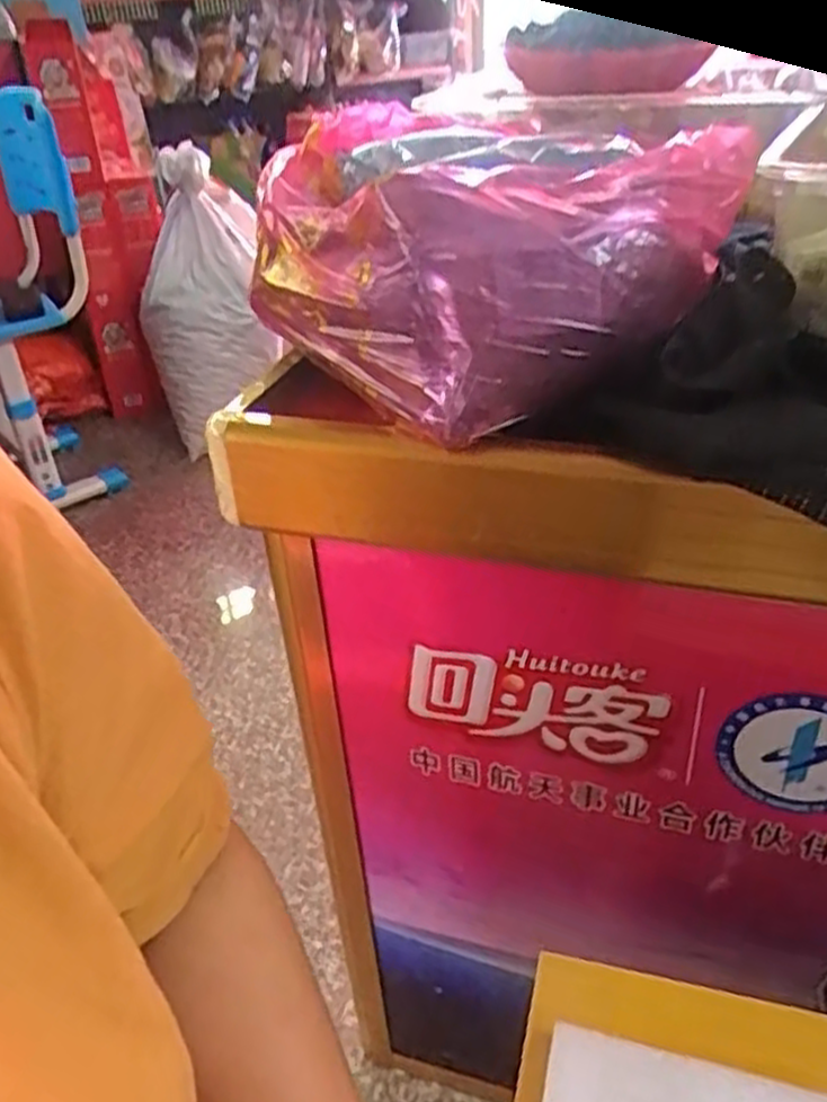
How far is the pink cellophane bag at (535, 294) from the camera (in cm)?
49.8
